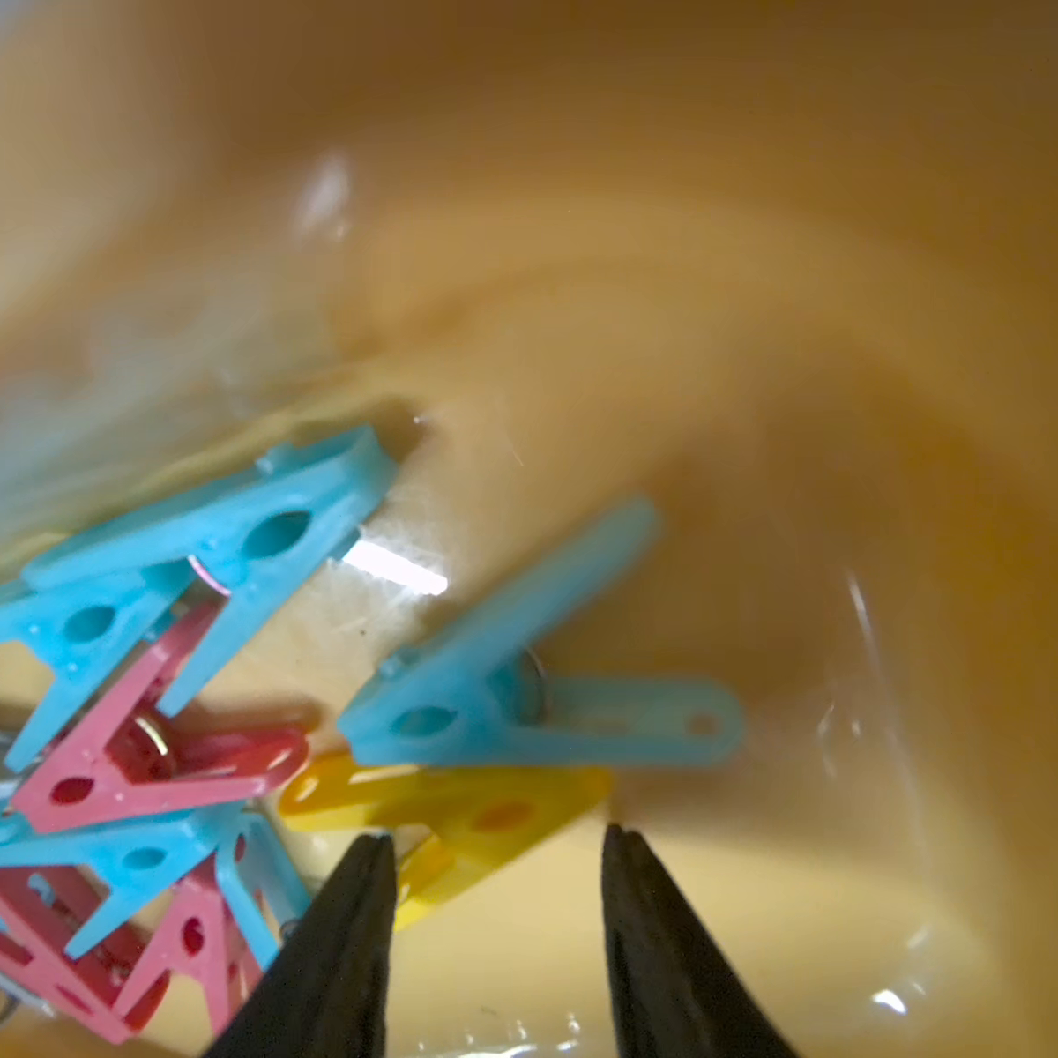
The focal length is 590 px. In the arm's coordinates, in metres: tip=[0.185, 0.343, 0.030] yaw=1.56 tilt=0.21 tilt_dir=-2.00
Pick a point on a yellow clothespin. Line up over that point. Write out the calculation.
Yellow clothespin: pixel (487, 809)
Spot straight below the gripper: (505, 864)
Error right in the image: about -0.002 m
Error up in the image: about 0.013 m
Image right, in the arm's axes = (cos(yaw), sin(yaw)) = (cos(1.56), sin(1.56)) = (0.011, 1.000)
Image up, in the arm's axes = (-sin(yaw), cos(yaw)) = (-1.000, 0.011)
Move = error right * image right + error up * image up = -0.002 * (0.011, 1.000) + 0.013 * (-1.000, 0.011) = (-0.013, -0.002) m
Goal = tip + move = (0.185, 0.343) + (-0.013, -0.002) = (0.172, 0.341) m
Distance to move = sqrt((-0.013)^2 + (-0.002)^2) = 0.013 m
Lined up before moving (within 0.02 m)? 0.013 < 0.02, so yes
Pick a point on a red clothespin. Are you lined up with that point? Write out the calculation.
Red clothespin: pixel (122, 769)
Spot straight below the gripper: (505, 864)
Error right in the image: about -0.067 m
Error up in the image: about 0.007 m
Image right, in the arm's axes = (cos(yaw), sin(yaw)) = (cos(1.56), sin(1.56)) = (0.011, 1.000)
Image up, in the arm's axes = (-sin(yaw), cos(yaw)) = (-1.000, 0.011)
Move = error right * image right + error up * image up = -0.067 * (0.011, 1.000) + 0.007 * (-1.000, 0.011) = (-0.008, -0.067) m
Goal = tip + move = (0.185, 0.343) + (-0.008, -0.067) = (0.177, 0.276) m
Distance to move = sqrt((-0.008)^2 + (-0.067)^2) = 0.067 m
Lined up (within 0.02 m)? 0.067 >= 0.02, so no
